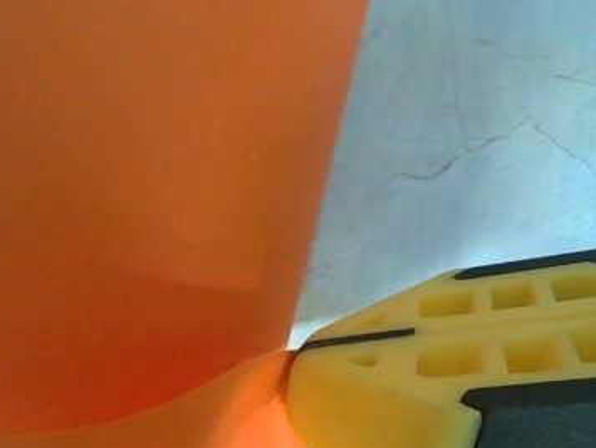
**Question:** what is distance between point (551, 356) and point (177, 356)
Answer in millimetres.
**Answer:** 63

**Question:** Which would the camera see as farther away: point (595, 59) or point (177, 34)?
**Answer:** point (595, 59)

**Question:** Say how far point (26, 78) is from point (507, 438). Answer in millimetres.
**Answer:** 79

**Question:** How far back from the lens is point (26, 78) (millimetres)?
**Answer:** 87

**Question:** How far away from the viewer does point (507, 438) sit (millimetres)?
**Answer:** 86

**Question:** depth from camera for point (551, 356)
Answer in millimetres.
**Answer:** 99

